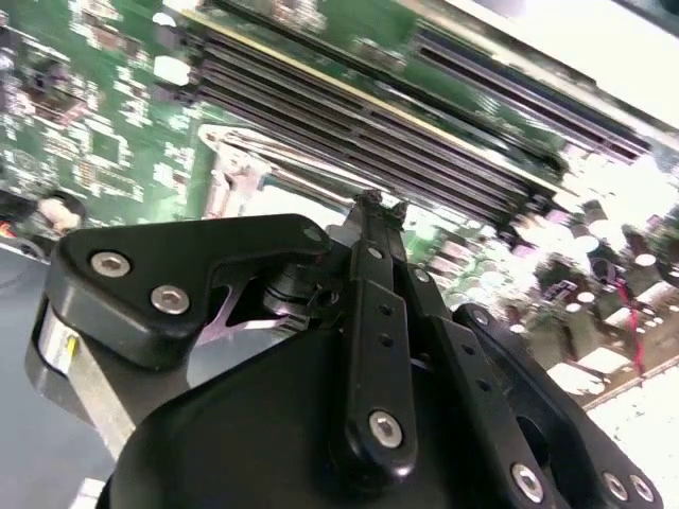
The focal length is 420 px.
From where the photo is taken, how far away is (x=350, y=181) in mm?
176

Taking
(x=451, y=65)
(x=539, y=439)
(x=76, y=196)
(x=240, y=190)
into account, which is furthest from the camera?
(x=76, y=196)

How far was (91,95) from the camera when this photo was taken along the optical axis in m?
0.172

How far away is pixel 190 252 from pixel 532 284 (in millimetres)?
172

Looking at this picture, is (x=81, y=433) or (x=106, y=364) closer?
(x=106, y=364)

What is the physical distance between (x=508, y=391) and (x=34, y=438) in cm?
20.8

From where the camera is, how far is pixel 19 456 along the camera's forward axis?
18.7 cm

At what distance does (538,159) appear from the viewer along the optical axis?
150 millimetres

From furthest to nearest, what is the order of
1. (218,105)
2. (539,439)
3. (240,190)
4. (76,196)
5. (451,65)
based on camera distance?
1. (76,196)
2. (240,190)
3. (218,105)
4. (451,65)
5. (539,439)

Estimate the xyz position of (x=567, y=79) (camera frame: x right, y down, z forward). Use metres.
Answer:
(0.077, -0.058, 0.139)

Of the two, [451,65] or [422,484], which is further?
[451,65]

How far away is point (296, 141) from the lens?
169 millimetres

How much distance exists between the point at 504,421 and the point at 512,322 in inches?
5.72

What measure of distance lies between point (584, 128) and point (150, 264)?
0.466ft

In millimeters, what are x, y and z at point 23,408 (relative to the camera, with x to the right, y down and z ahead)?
(-145, 72, 192)

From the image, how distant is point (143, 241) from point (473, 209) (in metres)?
0.134

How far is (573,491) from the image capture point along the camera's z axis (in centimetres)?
7.8

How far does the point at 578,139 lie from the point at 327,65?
0.089 m

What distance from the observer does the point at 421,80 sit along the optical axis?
0.148 meters

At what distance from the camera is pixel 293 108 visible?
0.521ft

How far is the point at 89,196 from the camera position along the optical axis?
0.689 ft

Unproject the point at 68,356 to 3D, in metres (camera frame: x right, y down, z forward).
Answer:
(-0.047, 0.018, 0.073)
